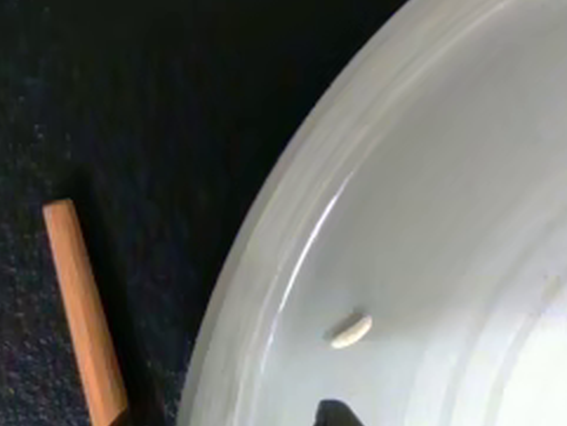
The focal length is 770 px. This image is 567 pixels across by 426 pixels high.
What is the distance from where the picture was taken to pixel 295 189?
106 millimetres

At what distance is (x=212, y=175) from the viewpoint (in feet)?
0.360

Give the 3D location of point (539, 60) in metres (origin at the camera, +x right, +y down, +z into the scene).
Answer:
(0.036, -0.021, 0.108)

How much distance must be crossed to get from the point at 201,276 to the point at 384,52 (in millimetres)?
41

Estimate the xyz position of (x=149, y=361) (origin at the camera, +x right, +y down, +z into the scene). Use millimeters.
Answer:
(-20, 22, 112)

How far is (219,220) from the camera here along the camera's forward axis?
11.1 centimetres

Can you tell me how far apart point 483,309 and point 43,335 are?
6.4cm

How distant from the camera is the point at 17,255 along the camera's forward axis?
10.7 centimetres

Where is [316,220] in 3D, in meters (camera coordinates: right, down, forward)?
(0.004, 0.001, 0.107)

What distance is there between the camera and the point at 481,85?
0.352 feet

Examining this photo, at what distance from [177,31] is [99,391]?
0.052m

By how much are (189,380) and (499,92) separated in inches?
2.37

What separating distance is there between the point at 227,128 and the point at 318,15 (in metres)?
0.021

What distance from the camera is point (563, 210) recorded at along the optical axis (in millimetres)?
112

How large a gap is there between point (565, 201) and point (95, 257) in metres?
0.068

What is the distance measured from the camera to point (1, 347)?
0.109m

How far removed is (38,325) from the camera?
0.358 feet

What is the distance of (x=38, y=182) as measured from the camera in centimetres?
10.6
